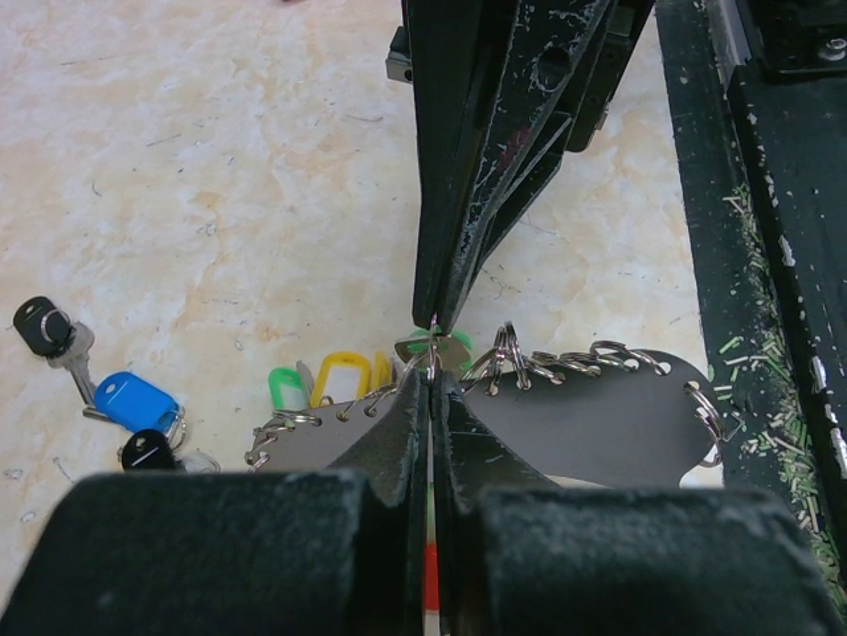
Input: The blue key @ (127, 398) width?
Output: 2.2 cm.
